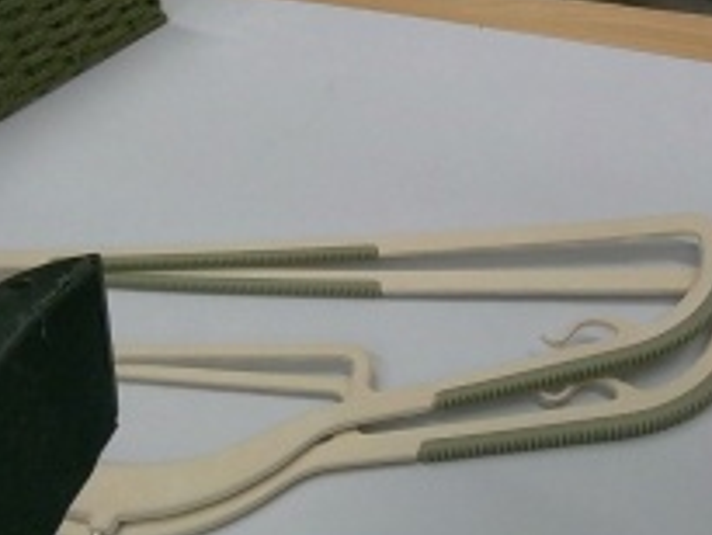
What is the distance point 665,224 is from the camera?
29.4cm

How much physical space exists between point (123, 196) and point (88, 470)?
1.006ft

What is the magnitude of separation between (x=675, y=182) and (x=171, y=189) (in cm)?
23.5

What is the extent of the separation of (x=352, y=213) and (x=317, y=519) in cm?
14.7

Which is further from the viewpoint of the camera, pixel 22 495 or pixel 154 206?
pixel 154 206

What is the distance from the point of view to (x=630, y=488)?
0.727 ft

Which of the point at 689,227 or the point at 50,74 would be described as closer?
the point at 689,227

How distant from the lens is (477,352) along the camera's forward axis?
0.27 metres

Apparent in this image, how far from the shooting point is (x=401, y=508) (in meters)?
0.23

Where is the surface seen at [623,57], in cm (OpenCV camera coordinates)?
(14.4, -11.3, 40.0)

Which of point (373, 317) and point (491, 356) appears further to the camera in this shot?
point (373, 317)

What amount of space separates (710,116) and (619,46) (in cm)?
11.3

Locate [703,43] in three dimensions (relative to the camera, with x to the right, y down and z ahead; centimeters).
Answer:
(20.3, -13.1, 43.1)

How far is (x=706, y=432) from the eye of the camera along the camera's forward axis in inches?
9.07

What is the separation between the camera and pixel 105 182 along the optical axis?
389 mm

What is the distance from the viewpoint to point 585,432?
234mm

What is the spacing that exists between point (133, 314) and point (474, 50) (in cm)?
24.8

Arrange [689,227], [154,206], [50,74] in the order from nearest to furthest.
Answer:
1. [689,227]
2. [154,206]
3. [50,74]

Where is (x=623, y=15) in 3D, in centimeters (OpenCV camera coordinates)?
(17.0, -16.0, 47.0)

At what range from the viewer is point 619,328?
0.26 m

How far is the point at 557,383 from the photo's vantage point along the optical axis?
25.0 centimetres

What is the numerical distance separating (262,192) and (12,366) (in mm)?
292

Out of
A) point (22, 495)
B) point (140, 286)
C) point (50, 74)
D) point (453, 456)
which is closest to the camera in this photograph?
point (22, 495)
